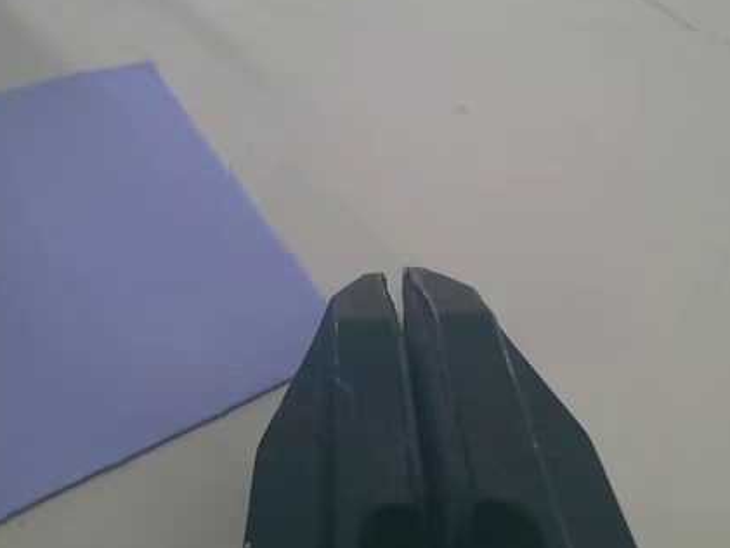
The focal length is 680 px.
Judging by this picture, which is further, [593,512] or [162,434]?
[162,434]

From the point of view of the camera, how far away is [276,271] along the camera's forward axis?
0.11 metres

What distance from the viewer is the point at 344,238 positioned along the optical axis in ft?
0.39

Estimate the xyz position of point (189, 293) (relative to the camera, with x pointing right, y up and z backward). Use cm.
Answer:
(-2.8, -0.3, -10.7)

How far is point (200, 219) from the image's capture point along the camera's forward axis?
117mm

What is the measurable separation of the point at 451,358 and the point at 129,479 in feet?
0.15

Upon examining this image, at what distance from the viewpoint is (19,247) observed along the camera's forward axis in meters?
0.11

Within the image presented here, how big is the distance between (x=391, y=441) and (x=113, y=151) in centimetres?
8.6

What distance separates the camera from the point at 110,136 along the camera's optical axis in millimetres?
126

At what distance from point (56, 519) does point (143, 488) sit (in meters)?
0.01

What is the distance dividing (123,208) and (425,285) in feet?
0.20

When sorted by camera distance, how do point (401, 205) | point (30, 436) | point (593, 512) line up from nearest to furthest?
point (593, 512) → point (30, 436) → point (401, 205)

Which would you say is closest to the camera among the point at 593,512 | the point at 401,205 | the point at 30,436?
the point at 593,512

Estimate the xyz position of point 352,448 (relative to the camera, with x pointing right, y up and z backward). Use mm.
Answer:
(-1, -16, -63)

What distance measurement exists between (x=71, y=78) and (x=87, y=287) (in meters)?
0.05

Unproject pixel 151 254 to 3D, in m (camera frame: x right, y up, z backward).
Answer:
(-0.035, 0.003, -0.111)

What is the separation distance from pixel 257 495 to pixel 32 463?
0.134 ft

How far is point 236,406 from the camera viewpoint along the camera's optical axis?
3.84 inches

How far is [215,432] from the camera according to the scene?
3.74 inches

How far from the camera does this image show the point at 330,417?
0.07 m

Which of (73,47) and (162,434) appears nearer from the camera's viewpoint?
(162,434)

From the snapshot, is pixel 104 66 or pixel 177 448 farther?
pixel 104 66

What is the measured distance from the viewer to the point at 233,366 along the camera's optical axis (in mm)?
101
